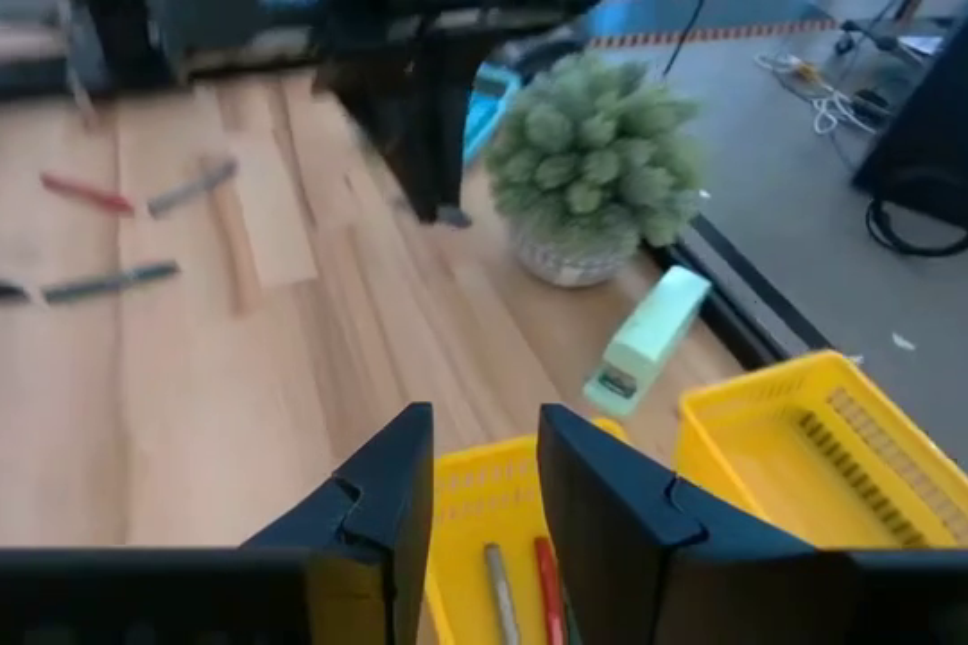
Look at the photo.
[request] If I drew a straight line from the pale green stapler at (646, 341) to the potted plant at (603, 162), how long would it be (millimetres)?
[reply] 106
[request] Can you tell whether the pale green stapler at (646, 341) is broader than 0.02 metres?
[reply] yes
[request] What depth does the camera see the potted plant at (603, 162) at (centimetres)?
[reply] 33.5
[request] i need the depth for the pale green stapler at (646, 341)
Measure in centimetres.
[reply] 33.3
